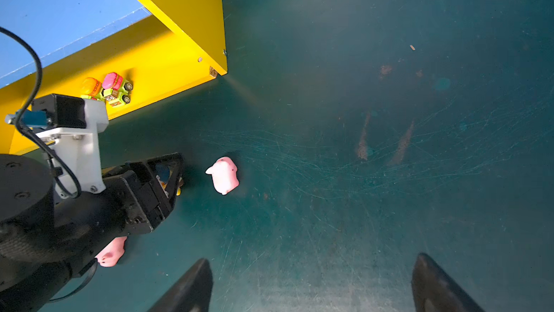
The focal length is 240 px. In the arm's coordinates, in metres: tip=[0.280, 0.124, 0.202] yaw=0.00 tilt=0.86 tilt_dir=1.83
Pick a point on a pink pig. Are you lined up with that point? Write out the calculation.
Pink pig: at (224, 170)
Going straight down, the gripper lands at: (353, 242)
Offset right in the image ~ -0.159 m
Offset up in the image ~ 0.082 m
Image right, in the arm's axes = (cos(yaw), sin(yaw)) = (cos(0.00), sin(0.00)) = (1.000, 0.000)
Image up, in the arm's axes = (-sin(yaw), cos(yaw)) = (0.000, 1.000)
Move = offset right * image right + offset up * image up = -0.159 * (1.000, 0.000) + 0.082 * (0.000, 1.000) = (-0.159, 0.082) m
Goal = tip + move = (0.280, 0.124) + (-0.159, 0.082) = (0.121, 0.206) m
Length of the move = sqrt((-0.159)**2 + 0.082**2) = 0.179 m
Lined up (within 0.02 m)? 0.179 >= 0.02, so no
